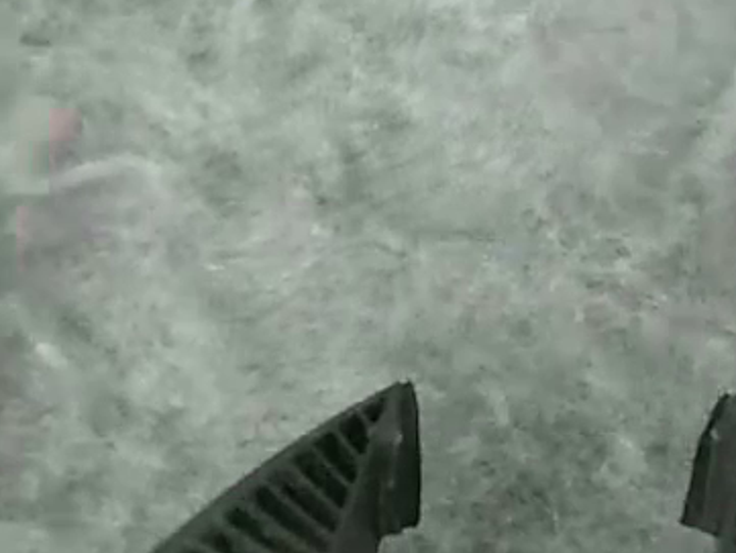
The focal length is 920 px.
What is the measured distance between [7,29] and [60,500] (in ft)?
0.23

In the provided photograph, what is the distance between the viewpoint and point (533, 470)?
0.14 meters

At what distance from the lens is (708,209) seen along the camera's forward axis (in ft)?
0.47

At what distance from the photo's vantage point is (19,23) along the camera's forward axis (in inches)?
5.70

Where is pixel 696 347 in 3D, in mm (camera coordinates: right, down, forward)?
(51, 11, 140)

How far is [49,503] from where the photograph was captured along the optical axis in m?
0.14

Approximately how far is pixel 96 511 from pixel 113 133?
0.06 m

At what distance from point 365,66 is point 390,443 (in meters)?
0.06

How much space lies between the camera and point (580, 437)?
0.453 ft

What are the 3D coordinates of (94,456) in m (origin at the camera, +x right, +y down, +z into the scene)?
(-0.039, 0.026, 0.138)

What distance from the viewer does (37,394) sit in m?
0.14

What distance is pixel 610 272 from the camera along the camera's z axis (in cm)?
14.1

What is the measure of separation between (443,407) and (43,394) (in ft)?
0.19

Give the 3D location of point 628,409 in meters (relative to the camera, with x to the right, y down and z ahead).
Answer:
(0.040, 0.020, 0.139)

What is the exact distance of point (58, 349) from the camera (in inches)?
5.48

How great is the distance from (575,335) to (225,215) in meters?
0.06

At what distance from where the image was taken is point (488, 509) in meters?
0.14

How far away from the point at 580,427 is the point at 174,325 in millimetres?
62
